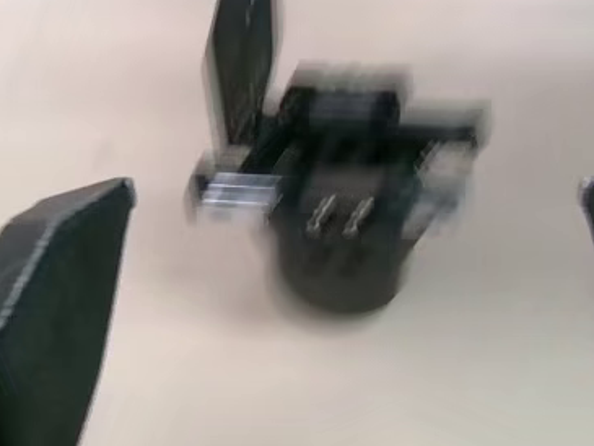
nearer the camera? point (244, 144) or point (412, 266)
=> That would be point (244, 144).
If I'm looking through this camera, how far away is point (376, 331)? Roughly is fine.
=> Approximately 0.21 m.
Which is the far one, point (98, 261) or point (327, 140)?
=> My answer is point (327, 140).
